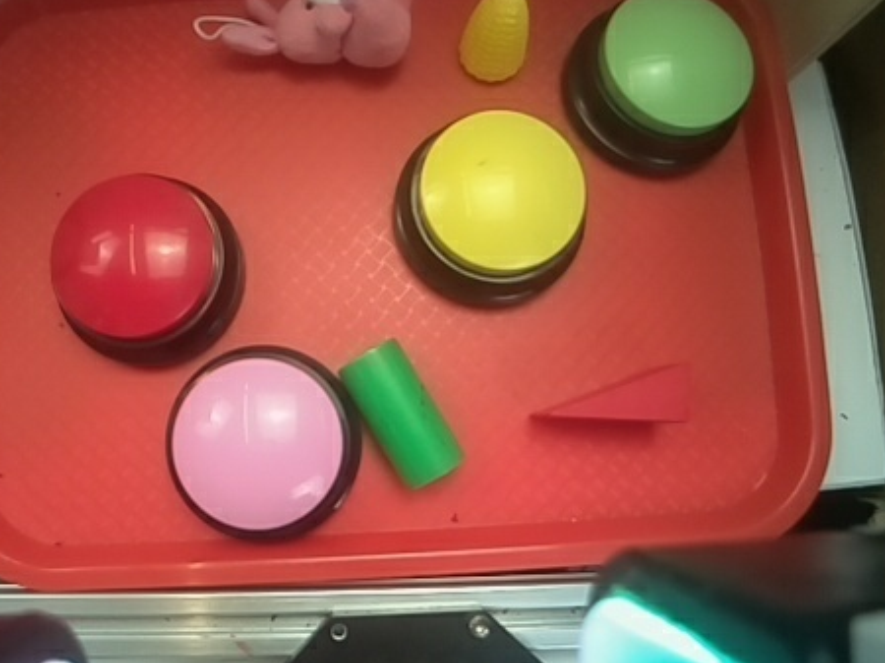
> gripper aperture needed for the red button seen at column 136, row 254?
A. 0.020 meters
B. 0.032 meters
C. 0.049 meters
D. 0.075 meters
D. 0.075 meters
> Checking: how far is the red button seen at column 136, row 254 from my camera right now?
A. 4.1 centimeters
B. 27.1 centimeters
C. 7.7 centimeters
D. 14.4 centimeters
B. 27.1 centimeters
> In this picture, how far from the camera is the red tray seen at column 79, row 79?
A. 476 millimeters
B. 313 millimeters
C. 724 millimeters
B. 313 millimeters
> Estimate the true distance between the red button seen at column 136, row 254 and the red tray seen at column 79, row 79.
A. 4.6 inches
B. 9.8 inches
A. 4.6 inches
